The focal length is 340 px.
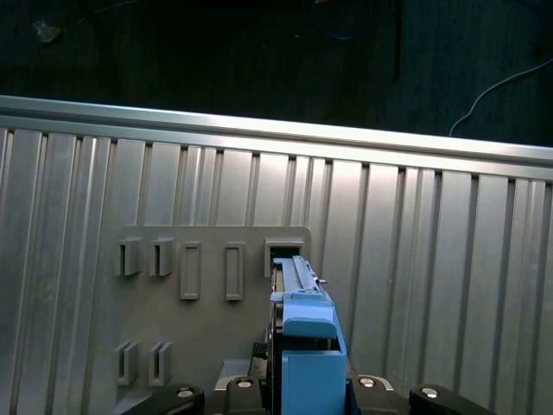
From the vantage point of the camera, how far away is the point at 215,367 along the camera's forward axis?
14.14 inches

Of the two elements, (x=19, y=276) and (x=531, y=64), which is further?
(x=531, y=64)

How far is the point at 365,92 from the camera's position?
1.17 m

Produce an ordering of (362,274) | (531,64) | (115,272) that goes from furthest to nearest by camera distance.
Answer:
(531,64), (362,274), (115,272)

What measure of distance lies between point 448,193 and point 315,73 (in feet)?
3.07

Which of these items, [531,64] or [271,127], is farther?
[531,64]

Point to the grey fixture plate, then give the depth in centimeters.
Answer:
(208, 347), 35.9 centimeters

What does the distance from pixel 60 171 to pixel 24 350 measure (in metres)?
0.20

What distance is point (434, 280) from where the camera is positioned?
1.204ft

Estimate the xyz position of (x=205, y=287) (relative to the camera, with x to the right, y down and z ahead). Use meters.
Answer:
(-0.075, 0.079, 0.359)

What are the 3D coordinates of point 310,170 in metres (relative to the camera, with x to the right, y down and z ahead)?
(0.037, -0.045, 0.372)

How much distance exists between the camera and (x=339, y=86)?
1.18m

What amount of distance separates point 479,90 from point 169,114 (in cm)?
118.3

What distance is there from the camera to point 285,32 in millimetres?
1192

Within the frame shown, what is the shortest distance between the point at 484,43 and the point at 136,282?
1.36m

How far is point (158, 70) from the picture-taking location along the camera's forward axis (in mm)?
1201

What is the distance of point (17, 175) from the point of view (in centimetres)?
37.6

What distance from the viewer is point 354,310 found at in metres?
0.37
